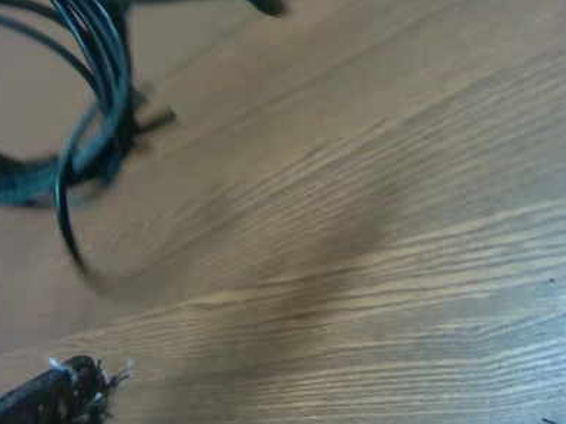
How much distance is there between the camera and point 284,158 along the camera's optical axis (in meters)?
0.470

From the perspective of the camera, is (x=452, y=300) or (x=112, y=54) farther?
(x=452, y=300)

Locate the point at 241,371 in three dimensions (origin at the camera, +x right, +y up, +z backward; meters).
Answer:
(-0.033, -0.132, -0.397)

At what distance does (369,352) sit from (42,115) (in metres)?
0.721

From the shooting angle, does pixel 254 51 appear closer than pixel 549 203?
No

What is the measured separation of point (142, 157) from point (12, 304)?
11.76 inches

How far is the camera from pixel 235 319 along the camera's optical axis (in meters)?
0.426

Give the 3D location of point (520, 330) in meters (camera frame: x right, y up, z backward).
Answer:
(0.142, -0.071, -0.265)

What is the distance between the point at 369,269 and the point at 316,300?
2.05 inches

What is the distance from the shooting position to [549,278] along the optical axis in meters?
0.265

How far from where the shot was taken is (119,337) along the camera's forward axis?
1.730 ft

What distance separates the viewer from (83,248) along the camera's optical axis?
2.183 ft

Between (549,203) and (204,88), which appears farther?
(204,88)

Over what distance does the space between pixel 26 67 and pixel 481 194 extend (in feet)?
2.262

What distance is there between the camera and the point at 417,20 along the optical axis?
427mm

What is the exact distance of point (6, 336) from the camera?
70.6 centimetres

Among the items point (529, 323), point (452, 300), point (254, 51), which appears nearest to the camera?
point (529, 323)

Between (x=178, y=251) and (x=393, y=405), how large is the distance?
0.978ft

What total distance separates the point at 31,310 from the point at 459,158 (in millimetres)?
615

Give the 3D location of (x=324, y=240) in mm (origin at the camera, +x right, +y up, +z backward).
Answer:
(36, -24, -393)

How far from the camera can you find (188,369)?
1.440 feet

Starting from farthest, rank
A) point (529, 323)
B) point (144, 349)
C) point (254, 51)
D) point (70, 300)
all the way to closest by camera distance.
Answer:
point (70, 300), point (254, 51), point (144, 349), point (529, 323)

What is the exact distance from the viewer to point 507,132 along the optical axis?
32.1cm
